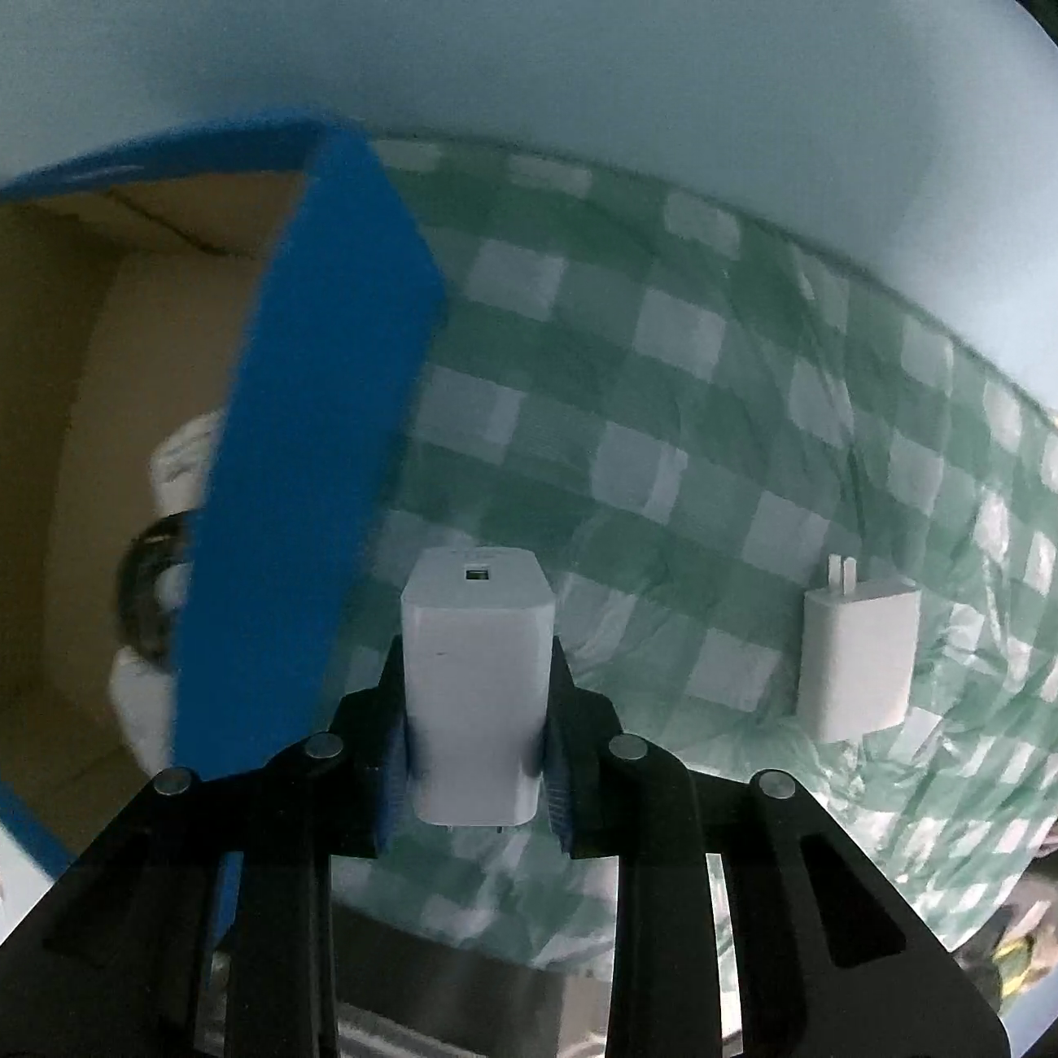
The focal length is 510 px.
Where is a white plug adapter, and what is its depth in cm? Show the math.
Position in the image: (475, 608)
Edges: (405, 686), (548, 686)
Size in the image = 548 - 405 = 143 px
True size ≈ 2.6 cm
Depth = focal length × true size / size in the image = 510 × 2.6 / 143 = 9.3 cm
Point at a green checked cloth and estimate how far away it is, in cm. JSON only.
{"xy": [665, 398], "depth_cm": 16.8}
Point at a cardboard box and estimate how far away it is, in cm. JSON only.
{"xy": [249, 266], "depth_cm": 19.1}
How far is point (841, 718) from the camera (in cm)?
13.9
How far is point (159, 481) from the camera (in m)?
0.176
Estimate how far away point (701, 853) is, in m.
0.050
